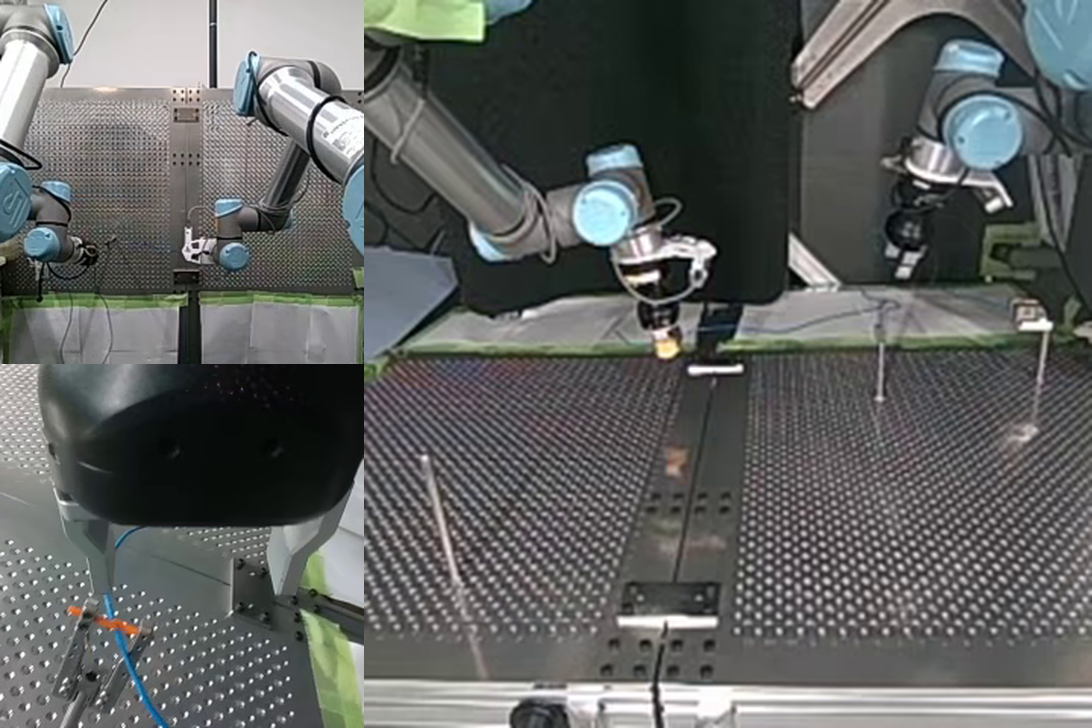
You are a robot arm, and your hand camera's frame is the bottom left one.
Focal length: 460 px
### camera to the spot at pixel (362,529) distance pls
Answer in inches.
31.9 in

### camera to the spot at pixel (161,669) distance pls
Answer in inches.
15.7 in

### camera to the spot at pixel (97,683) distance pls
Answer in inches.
8.6 in

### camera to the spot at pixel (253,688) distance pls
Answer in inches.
16.7 in

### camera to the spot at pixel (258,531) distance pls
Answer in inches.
25.7 in

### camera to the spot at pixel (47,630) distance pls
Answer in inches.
15.1 in

